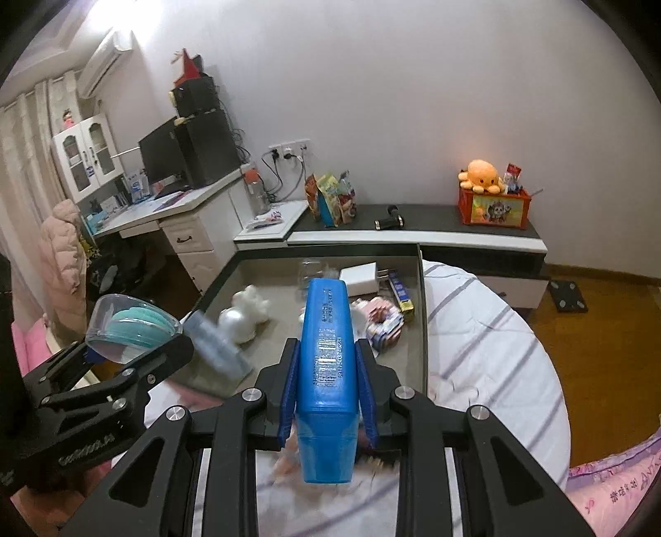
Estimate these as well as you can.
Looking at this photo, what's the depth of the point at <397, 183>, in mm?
1185 millimetres
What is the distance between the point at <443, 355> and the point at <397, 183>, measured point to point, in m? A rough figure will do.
1.13 metres
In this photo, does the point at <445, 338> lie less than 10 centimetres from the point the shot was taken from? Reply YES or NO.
NO
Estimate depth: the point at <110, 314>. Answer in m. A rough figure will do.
0.11 metres
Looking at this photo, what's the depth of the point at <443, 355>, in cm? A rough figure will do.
25 centimetres
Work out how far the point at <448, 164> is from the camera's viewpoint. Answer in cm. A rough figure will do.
103 centimetres
